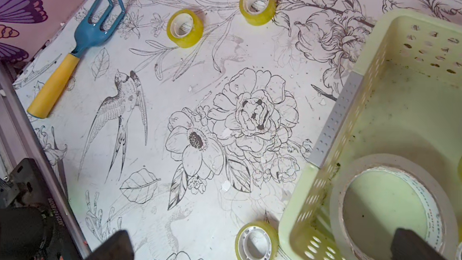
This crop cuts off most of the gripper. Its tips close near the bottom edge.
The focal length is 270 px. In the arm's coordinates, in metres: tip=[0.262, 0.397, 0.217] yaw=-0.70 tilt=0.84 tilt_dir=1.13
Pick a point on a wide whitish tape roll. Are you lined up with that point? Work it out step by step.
Wide whitish tape roll: at (392, 215)
Where the gripper would land if it went straight down: (316, 214)
Error right in the image ≈ 0.071 m
Error up in the image ≈ 0.001 m
Image right, in the arm's axes = (cos(yaw), sin(yaw)) = (cos(-0.70), sin(-0.70)) = (0.765, -0.644)
Image up, in the arm's axes = (-sin(yaw), cos(yaw)) = (0.644, 0.765)
Move = error right × image right + error up × image up = 0.071 × (0.765, -0.644) + 0.001 × (0.644, 0.765) = (0.055, -0.045) m
Target = tip + move = (0.262, 0.397) + (0.055, -0.045) = (0.317, 0.352) m
Distance to move = √(0.055² + (-0.045)²) = 0.071 m
Lined up (within 0.02 m)? 0.071 ≥ 0.02, so no
